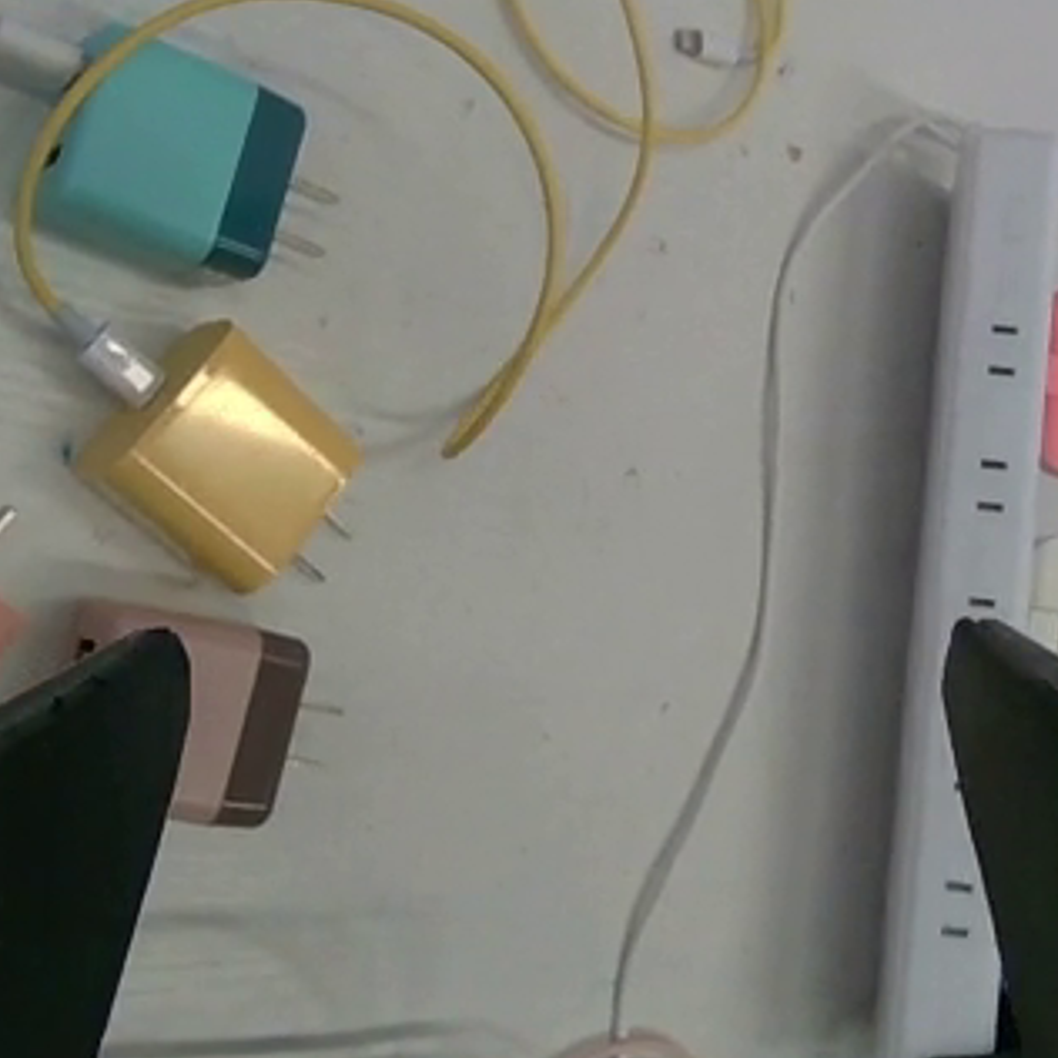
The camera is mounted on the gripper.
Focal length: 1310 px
Once the picture is rotated 180 degrees, which would have the smaller top-origin y pixel value, the yellow plug @ (229, 460) or the blue plug @ (169, 175)?
the yellow plug
If a loop walks image rows from top to bottom, which of the blue plug @ (169, 175) or the yellow plug @ (229, 460) does it hit first?
the blue plug
If the camera pans right, does the blue plug @ (169, 175) leave the frame earlier or later than whatever is at the centre right now?
earlier
